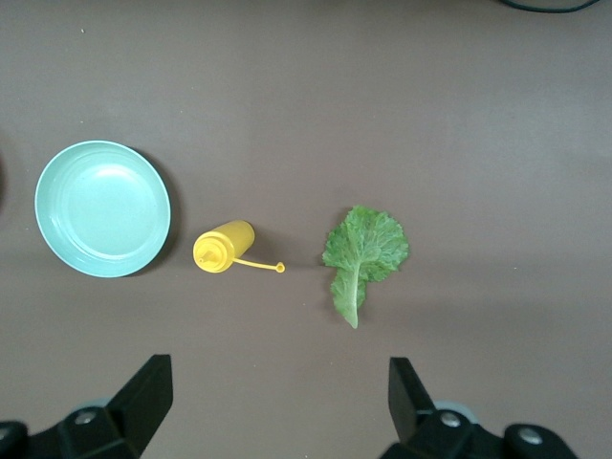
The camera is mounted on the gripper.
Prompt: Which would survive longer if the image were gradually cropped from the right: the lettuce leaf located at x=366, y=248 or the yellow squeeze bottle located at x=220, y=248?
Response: The yellow squeeze bottle

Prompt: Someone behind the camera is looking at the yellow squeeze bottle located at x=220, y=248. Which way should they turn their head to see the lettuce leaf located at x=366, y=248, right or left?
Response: Right

